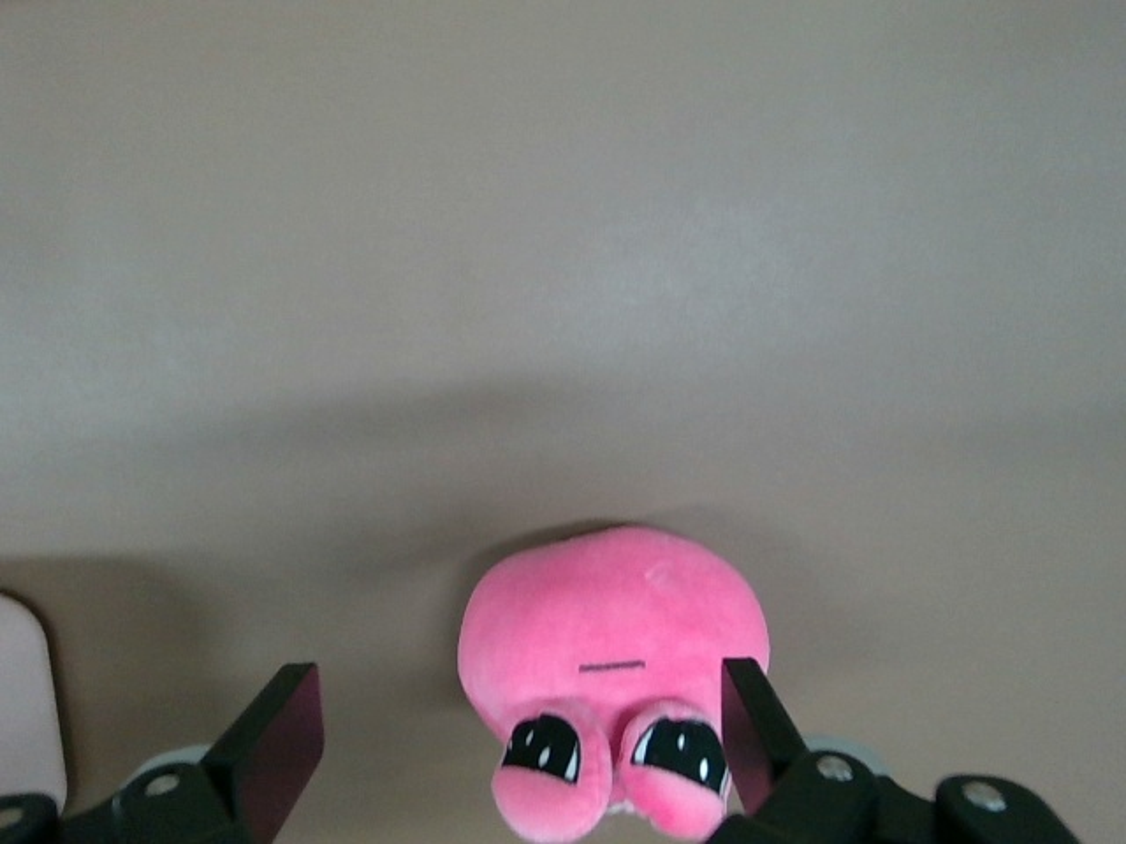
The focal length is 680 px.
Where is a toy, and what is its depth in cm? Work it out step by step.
Pixel: (600, 633)
Endpoints: (610, 528), (617, 809)
Apparent size = √((617 − 610)² + (809 − 528)²) = 281 px
True size ≈ 15.2 cm
Distance from the camera = focal length × true size / apparent size = 680 × 15.2 / 281 = 36.8 cm
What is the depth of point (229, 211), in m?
0.464
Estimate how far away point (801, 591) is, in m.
0.490
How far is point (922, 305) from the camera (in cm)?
46.4
